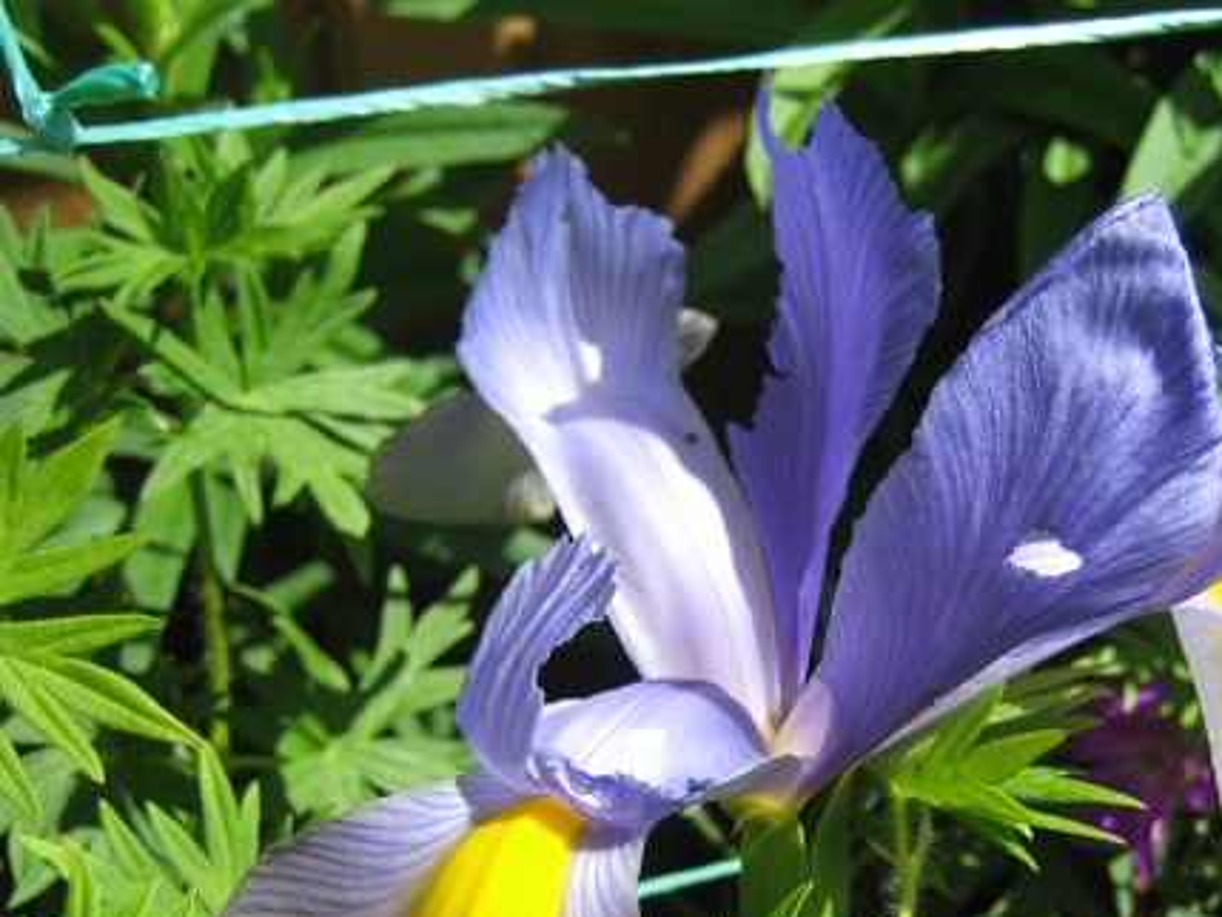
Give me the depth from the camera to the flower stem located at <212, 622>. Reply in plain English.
The depth is 39 cm.
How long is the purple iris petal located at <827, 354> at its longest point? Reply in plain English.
5 cm, roughly.
